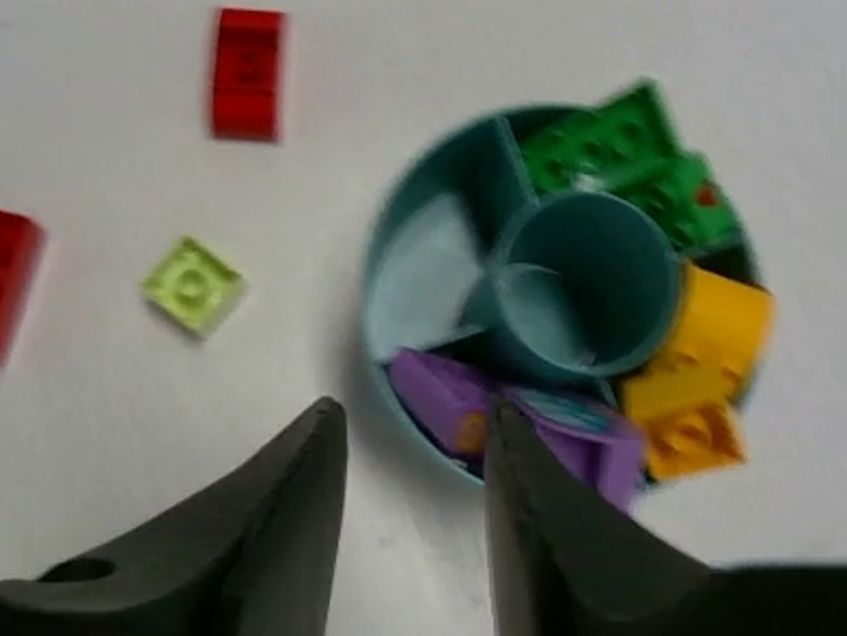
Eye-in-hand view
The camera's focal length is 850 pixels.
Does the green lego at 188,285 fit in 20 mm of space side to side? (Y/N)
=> N
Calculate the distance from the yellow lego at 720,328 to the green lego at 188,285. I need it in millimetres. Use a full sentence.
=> The yellow lego at 720,328 and the green lego at 188,285 are 221 mm apart.
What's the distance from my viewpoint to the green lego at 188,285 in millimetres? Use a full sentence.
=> The camera is separated from the green lego at 188,285 by 366 mm.
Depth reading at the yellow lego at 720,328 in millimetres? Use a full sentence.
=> The distance between the lens and the yellow lego at 720,328 is 291 mm.
